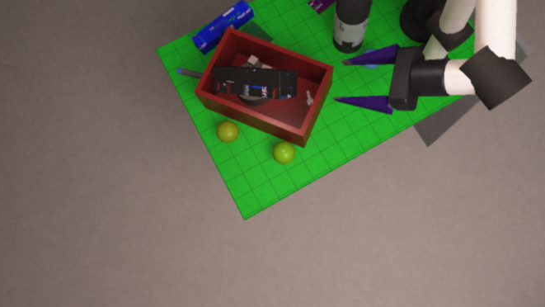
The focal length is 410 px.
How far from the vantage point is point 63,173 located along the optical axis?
6.850 ft

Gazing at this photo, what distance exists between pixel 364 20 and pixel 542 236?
1463mm

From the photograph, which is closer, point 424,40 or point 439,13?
point 439,13

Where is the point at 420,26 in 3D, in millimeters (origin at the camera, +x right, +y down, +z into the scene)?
(420, -358, 1125)

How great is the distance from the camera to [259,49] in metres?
1.102

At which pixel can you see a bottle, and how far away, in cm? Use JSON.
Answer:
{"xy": [352, 10], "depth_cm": 95.4}

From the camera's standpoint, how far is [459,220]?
1.851 m

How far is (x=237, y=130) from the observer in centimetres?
110.1

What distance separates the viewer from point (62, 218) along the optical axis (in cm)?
203.6

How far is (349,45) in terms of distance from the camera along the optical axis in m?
1.120

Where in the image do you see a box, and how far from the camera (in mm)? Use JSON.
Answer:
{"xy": [219, 25], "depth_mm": 1180}

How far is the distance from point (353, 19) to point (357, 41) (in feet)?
0.403

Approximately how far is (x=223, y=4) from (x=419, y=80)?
1.759 m

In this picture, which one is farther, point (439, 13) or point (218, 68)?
point (218, 68)

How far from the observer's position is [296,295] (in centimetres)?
185.1

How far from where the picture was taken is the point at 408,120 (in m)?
1.105

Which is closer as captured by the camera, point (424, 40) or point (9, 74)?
point (424, 40)

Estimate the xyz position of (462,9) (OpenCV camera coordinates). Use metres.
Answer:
(0.387, -0.294, 0.804)

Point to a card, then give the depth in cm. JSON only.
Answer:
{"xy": [322, 0], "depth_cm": 121.3}

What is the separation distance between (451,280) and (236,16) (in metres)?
1.453
